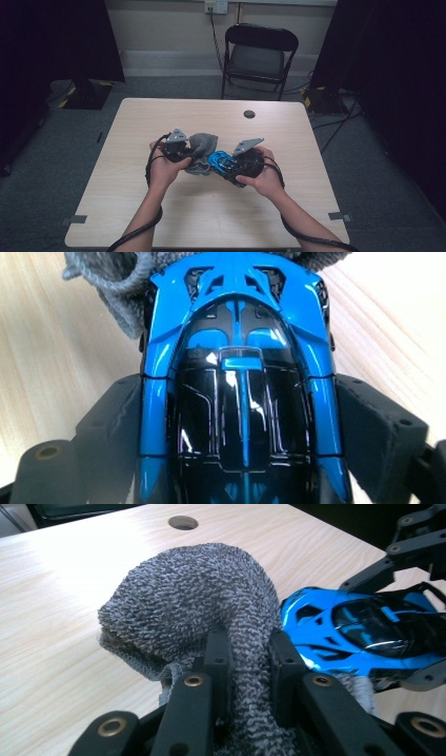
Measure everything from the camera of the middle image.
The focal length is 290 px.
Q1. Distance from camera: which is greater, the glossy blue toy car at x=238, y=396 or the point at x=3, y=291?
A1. point at x=3, y=291

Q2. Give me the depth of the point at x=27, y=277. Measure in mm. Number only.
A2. 236

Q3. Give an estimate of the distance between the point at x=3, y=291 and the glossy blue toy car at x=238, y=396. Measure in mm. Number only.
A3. 253

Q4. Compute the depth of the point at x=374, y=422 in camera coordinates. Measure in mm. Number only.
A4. 70

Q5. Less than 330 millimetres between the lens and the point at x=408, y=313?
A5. yes

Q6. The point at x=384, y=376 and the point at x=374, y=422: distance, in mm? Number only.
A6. 153

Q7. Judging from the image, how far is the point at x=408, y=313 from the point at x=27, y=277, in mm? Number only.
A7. 317

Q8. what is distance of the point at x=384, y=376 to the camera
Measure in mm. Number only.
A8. 202

